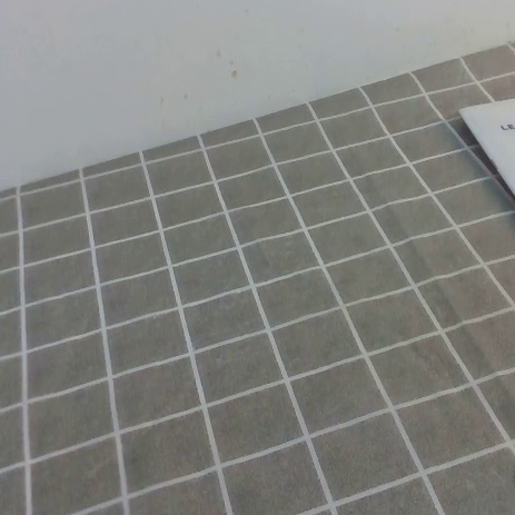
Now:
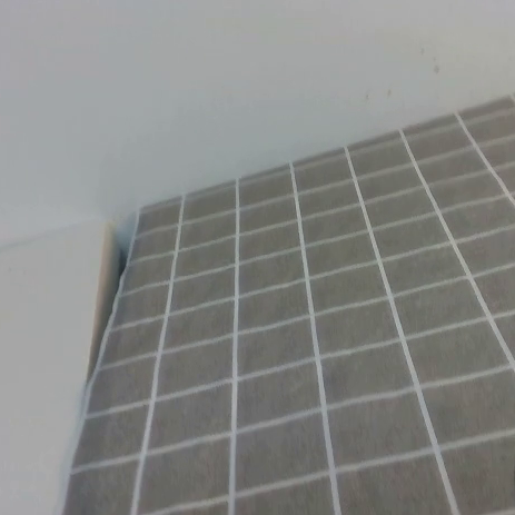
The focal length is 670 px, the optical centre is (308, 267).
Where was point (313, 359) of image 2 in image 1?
[112, 435]
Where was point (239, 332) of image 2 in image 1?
[31, 399]
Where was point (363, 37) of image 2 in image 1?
[157, 43]
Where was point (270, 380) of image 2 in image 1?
[67, 463]
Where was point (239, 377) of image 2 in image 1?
[32, 459]
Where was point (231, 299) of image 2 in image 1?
[19, 355]
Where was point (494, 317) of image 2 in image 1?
[291, 380]
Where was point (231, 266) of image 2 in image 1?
[17, 309]
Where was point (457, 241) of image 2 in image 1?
[258, 286]
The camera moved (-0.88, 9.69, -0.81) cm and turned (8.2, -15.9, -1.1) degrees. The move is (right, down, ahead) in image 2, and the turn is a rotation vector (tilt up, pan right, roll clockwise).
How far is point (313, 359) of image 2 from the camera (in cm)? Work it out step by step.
In image 1: (112, 435)
Lens distortion: small
Without the rotation = (112, 435) rotated by (-8.2, 15.9, 1.1) degrees = (295, 530)
Disparity in y = 530 - 359 = 171 px
Pixels from centre = 530 - 267 = 263 px
Depth = (focal length · move down - pixels from centre · move ahead) / disparity = (670 · 9.69 - 263 · (-0.81)) / 171 = (6492.3 - (-213.03)) / 171 = 6705.33 / 171 = 39.2 cm
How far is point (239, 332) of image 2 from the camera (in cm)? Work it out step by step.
In image 1: (31, 399)
Lens distortion: small
Without the rotation = (31, 399) rotated by (-8.2, 15.9, 1.1) degrees = (222, 486)
Disparity in y = 486 - 332 = 154 px
Pixels from centre = 486 - 267 = 219 px
Depth = (focal length · move down - pixels from centre · move ahead) / disparity = (670 · 9.69 - 219 · (-0.81)) / 154 = (6492.3 - (-177.39)) / 154 = 6669.69 / 154 = 43.3 cm
